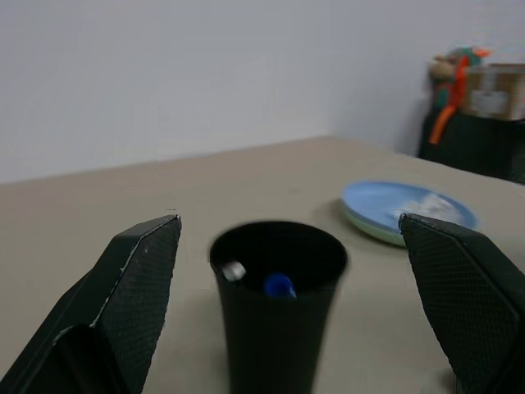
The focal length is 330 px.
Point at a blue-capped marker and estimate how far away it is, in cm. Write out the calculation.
Pixel: (277, 283)
Opposite edges: (264, 285), (293, 285)
Size in pixels = 293 − 264 = 29 px
True size ≈ 2.0 cm
Depth = focal length × true size ÷ size in pixels = 330 × 2.0 ÷ 29 = 22.8 cm
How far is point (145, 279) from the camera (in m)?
0.074
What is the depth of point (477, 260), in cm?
6.8
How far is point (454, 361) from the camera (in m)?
0.076
